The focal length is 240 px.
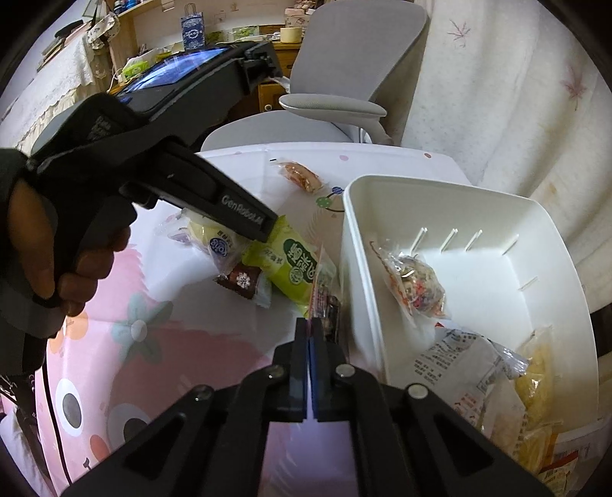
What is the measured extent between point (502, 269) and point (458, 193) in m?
0.14

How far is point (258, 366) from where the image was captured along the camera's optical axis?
0.17 meters

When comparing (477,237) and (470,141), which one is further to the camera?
(470,141)

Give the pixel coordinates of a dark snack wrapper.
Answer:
[325, 306]

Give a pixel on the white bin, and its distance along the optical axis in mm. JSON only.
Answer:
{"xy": [358, 268], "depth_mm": 116}

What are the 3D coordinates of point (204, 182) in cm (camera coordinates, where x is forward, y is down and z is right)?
(8.9, -3.5, -4.4)

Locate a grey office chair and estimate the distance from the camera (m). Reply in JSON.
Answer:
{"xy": [344, 103], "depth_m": 0.350}

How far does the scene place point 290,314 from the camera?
0.620 ft

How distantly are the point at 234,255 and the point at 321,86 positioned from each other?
674 mm

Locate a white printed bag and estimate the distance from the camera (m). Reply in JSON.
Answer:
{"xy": [459, 367], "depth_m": 0.108}

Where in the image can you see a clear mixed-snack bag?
[417, 287]

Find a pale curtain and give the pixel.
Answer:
(516,96)

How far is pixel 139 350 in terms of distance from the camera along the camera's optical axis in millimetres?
163

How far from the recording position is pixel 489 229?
0.20 meters

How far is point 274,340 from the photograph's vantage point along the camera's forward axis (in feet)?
0.58

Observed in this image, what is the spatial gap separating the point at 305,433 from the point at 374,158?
13.21 inches

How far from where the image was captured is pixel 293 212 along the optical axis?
24.4cm

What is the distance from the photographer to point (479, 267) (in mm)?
213

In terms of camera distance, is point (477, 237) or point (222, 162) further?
point (222, 162)

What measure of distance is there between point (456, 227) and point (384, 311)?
0.361 ft

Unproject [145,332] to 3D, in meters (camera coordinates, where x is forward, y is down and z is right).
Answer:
(0.172, 0.064, -0.150)

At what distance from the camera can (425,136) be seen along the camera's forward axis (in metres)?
0.40

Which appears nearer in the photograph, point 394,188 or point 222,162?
point 394,188
